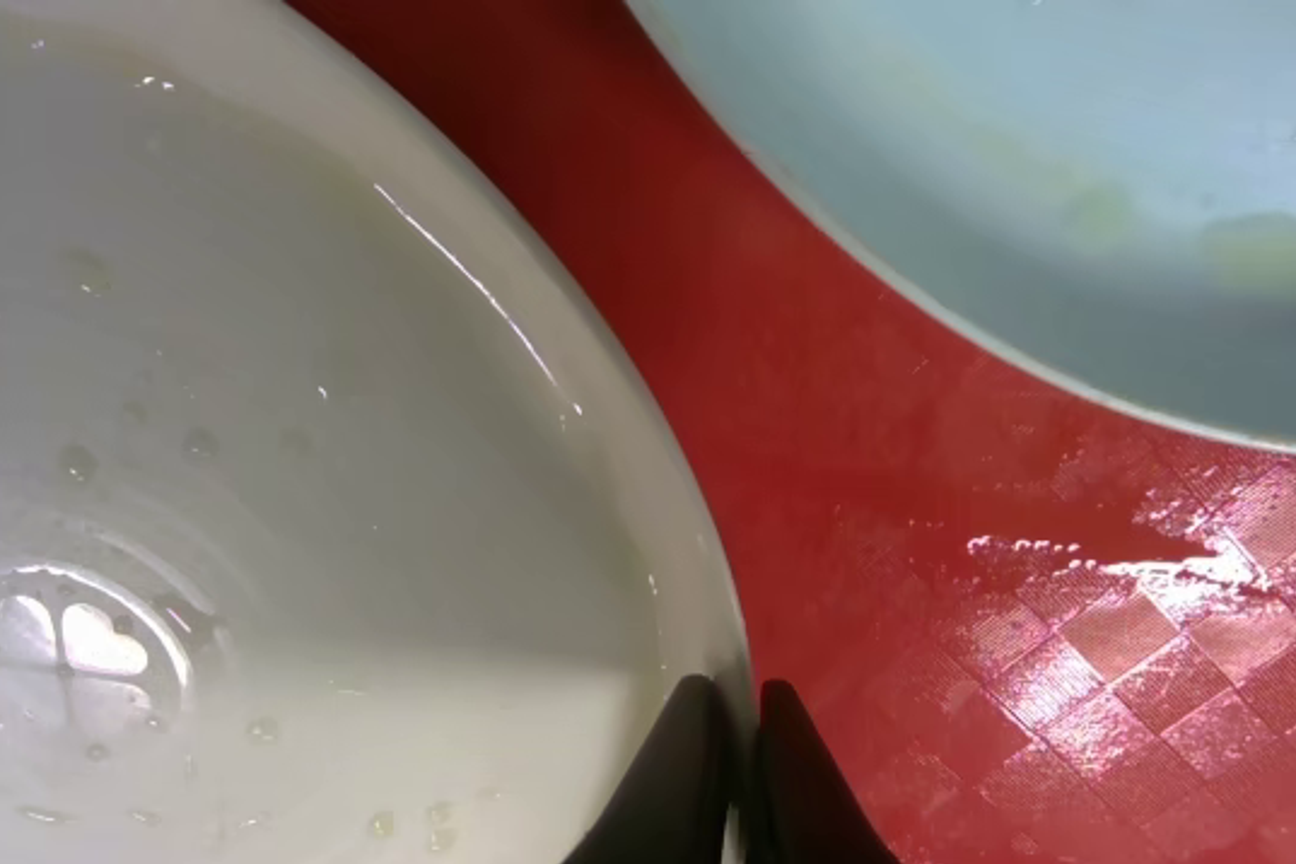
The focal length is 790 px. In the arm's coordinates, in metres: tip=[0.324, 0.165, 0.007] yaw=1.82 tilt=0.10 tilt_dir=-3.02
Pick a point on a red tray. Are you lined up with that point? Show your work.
Red tray: at (937, 483)
Going straight down, the gripper lands at: (732, 666)
Error right in the picture ≈ 0.026 m
Error up in the picture ≈ 0.024 m
Picture right, in the arm's axes = (cos(yaw), sin(yaw)) = (cos(1.82), sin(1.82)) = (-0.247, 0.969)
Picture up, in the arm's axes = (-sin(yaw), cos(yaw)) = (-0.969, -0.247)
Move = error right × picture right + error up × picture up = 0.026 × (-0.247, 0.969) + 0.024 × (-0.969, -0.247) = (-0.030, 0.019) m
Goal = tip + move = (0.324, 0.165) + (-0.030, 0.019) = (0.294, 0.184) m
Distance to move = √((-0.030)² + 0.019²) = 0.036 m
Lined up (within 0.02 m)? 0.036 ≥ 0.02, so no
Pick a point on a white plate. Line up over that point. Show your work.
White plate: at (331, 483)
Going straight down, the gripper lands at: (732, 666)
Error right in the picture ≈ -0.050 m
Error up in the picture ≈ 0.026 m
Picture right, in the arm's axes = (cos(yaw), sin(yaw)) = (cos(1.82), sin(1.82)) = (-0.247, 0.969)
Picture up, in the arm's axes = (-sin(yaw), cos(yaw)) = (-0.969, -0.247)
Move = error right × picture right + error up × picture up = -0.050 × (-0.247, 0.969) + 0.026 × (-0.969, -0.247) = (-0.013, -0.055) m
Goal = tip + move = (0.324, 0.165) + (-0.013, -0.055) = (0.311, 0.110) m
Distance to move = √((-0.013)² + (-0.055)²) = 0.057 m
Lined up to begin with (within 0.02 m)? 0.057 ≥ 0.02, so no
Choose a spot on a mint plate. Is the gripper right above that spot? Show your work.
Mint plate: at (1128, 167)
Going straight down, the gripper lands at: (732, 666)
Error right in the picture ≈ 0.042 m
Error up in the picture ≈ 0.064 m
Picture right, in the arm's axes = (cos(yaw), sin(yaw)) = (cos(1.82), sin(1.82)) = (-0.247, 0.969)
Picture up, in the arm's axes = (-sin(yaw), cos(yaw)) = (-0.969, -0.247)
Move = error right × picture right + error up × picture up = 0.042 × (-0.247, 0.969) + 0.064 × (-0.969, -0.247) = (-0.072, 0.025) m
Goal = tip + move = (0.324, 0.165) + (-0.072, 0.025) = (0.252, 0.190) m
Distance to move = √((-0.072)² + 0.025²) = 0.076 m
Lined up (within 0.02 m)? 0.076 ≥ 0.02, so no
